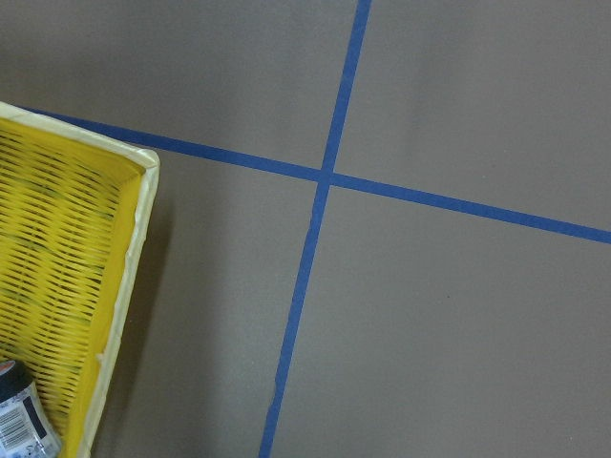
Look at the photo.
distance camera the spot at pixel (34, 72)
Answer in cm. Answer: 33.8 centimetres
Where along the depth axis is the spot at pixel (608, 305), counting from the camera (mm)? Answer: 385 millimetres
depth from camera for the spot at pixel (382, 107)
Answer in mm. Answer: 353 millimetres
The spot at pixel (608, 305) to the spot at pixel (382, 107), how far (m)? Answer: 0.265 metres
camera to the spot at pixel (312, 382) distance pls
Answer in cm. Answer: 38.4 centimetres
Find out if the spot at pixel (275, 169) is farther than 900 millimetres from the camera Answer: no
